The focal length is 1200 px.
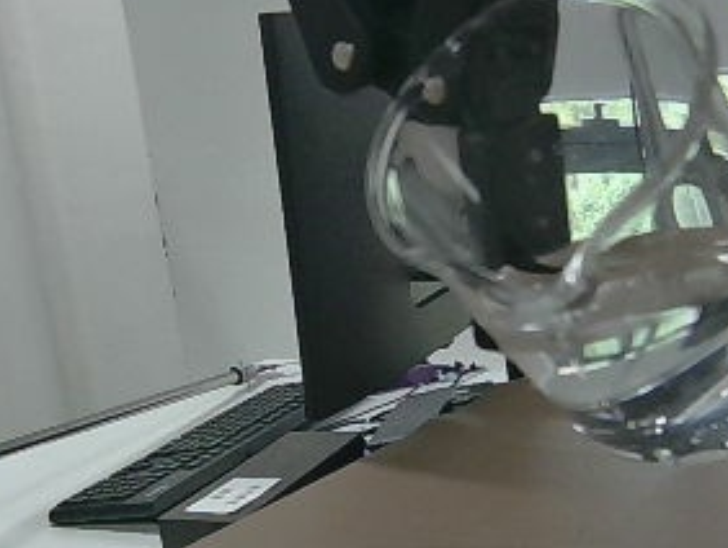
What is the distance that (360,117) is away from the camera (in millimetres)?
1015

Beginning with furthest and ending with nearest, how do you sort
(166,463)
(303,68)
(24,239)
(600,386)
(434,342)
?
1. (24,239)
2. (166,463)
3. (434,342)
4. (303,68)
5. (600,386)

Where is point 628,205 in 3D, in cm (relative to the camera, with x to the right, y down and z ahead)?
(3.8, -1.0, 17.4)

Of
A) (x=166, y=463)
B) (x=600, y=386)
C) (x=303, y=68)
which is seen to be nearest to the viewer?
(x=600, y=386)

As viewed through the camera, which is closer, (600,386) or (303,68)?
(600,386)

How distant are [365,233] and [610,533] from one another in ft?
1.255

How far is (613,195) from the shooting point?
0.174 m

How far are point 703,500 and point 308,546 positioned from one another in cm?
25.3

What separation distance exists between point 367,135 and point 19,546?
51.2cm

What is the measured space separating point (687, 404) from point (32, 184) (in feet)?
8.146

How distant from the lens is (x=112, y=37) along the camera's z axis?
2.366 m

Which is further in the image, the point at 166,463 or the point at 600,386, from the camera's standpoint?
the point at 166,463

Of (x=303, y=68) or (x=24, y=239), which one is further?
(x=24, y=239)

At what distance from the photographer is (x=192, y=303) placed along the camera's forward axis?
8.052 ft

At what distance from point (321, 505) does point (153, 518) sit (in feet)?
1.108

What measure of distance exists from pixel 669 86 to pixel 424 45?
0.169 ft

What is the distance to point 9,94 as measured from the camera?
2529mm

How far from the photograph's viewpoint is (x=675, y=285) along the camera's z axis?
0.177 metres

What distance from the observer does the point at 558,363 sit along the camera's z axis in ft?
0.632

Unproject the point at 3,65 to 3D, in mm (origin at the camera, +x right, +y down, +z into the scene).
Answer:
(-748, -430, 2515)

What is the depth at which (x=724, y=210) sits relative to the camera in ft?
0.559

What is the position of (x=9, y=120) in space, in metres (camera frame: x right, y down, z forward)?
(-0.748, -0.323, 2.547)

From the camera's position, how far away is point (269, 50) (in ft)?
2.964
